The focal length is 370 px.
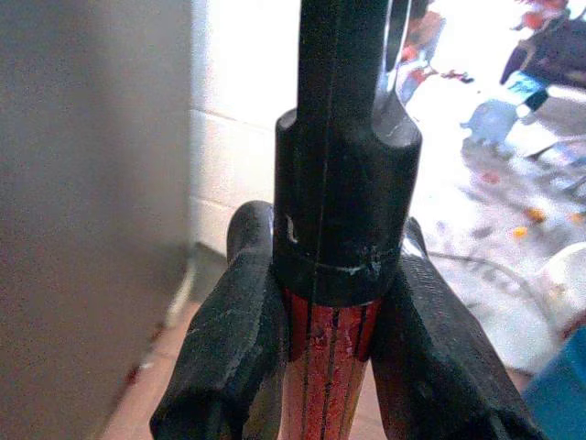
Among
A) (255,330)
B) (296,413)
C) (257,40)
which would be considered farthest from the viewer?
(257,40)

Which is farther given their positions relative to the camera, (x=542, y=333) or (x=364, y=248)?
(x=542, y=333)

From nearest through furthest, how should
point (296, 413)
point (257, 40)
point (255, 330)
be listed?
point (255, 330)
point (296, 413)
point (257, 40)

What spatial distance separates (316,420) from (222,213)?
0.830m

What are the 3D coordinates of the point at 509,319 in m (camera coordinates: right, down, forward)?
(0.646, 0.303, 1.108)

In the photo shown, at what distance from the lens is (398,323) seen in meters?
0.065

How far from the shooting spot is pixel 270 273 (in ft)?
0.240

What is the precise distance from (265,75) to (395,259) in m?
0.687

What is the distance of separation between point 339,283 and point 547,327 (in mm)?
1331

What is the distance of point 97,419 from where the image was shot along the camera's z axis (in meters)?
0.689

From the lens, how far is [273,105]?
28.40 inches

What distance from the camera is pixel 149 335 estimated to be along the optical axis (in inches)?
32.19

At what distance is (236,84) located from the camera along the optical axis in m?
0.713

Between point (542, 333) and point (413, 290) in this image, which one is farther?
point (542, 333)

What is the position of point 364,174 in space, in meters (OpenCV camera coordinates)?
(0.010, -0.007, 0.056)

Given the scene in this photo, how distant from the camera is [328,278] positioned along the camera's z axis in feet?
0.210

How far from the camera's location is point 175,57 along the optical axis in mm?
569

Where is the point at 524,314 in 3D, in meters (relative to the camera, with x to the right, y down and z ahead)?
(0.709, 0.297, 1.138)

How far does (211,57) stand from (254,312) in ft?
2.363

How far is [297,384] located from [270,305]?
3.1cm

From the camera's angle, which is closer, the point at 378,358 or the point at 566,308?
the point at 378,358

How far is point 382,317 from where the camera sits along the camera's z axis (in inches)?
2.88

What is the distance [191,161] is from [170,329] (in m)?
0.400
